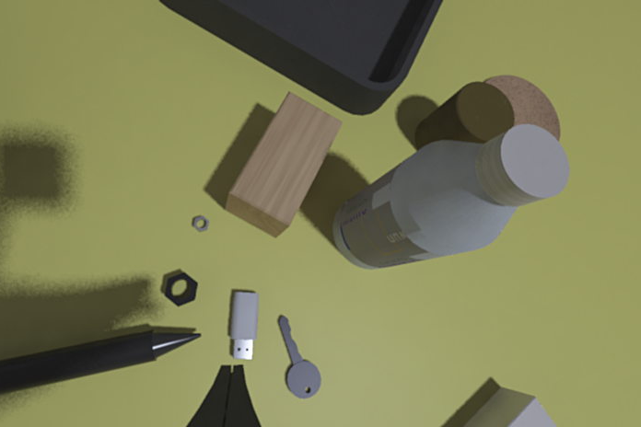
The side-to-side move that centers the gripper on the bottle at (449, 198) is 3.6 inches to the right.
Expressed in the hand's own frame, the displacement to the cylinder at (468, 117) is 6.0 inches to the right, 3.3 inches up and 6.0 inches forward.
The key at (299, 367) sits 5.1 inches from the gripper's fingertips.
